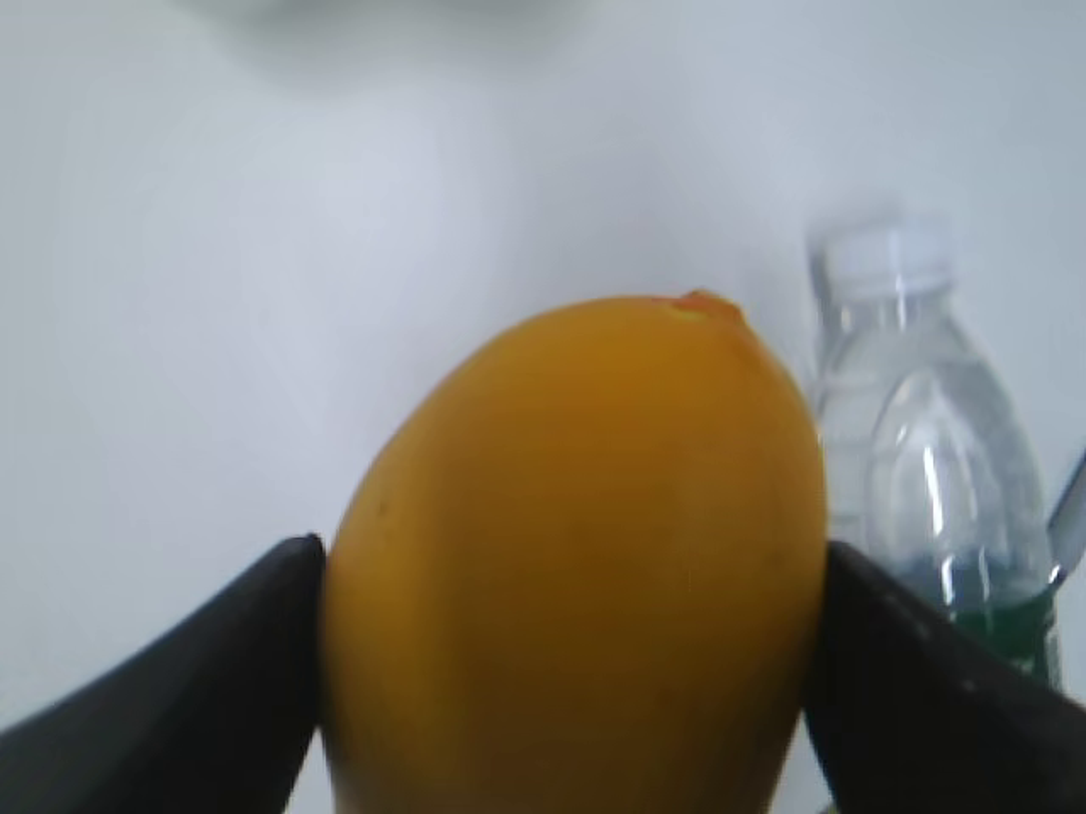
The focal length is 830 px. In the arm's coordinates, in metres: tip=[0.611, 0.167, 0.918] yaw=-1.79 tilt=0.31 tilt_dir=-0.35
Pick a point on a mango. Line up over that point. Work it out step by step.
Mango: pixel (577, 560)
Going straight down, the gripper lands at: (558, 597)
Gap right in the image ≈ 0.000 m
Gap up in the image ≈ 0.015 m
Image right, in the arm's axes = (cos(yaw), sin(yaw)) = (cos(-1.79), sin(-1.79)) = (-0.217, -0.976)
Image up, in the arm's axes = (-sin(yaw), cos(yaw)) = (0.976, -0.217)
Move = gap right × image right + gap up × image up = 0.000 × (-0.217, -0.976) + 0.015 × (0.976, -0.217) = (0.015, -0.003) m
New position = tip + move = (0.611, 0.167) + (0.015, -0.003) = (0.626, 0.164) m
Distance to move = √(0.015² + (-0.003)²) = 0.015 m
Already lined up (within 0.02 m)? 0.015 < 0.02, so yes
